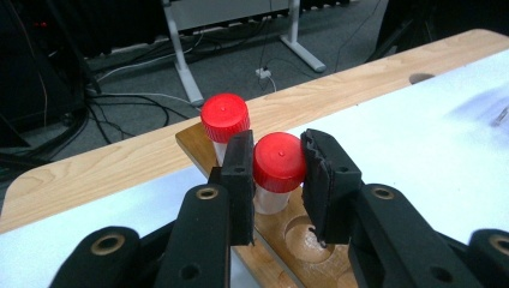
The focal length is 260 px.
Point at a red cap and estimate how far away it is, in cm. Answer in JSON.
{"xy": [280, 162], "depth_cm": 8.9}
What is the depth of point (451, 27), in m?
1.185
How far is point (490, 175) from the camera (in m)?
0.243
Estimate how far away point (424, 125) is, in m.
0.295
